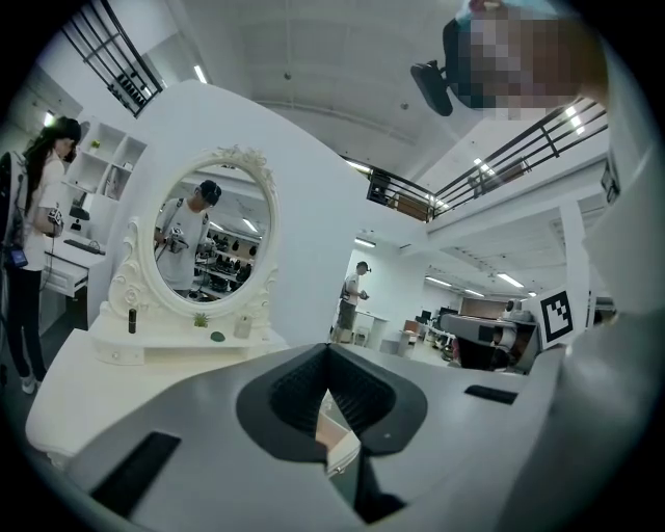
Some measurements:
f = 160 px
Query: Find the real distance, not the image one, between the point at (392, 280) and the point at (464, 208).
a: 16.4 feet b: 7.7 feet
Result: b
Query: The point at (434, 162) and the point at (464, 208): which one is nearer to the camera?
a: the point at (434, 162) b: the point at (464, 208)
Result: b
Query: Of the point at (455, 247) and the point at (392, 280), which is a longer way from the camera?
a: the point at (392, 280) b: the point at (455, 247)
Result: a
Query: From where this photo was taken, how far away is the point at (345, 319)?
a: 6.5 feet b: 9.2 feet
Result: b
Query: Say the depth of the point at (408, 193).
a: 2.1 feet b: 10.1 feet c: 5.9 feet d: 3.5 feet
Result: b
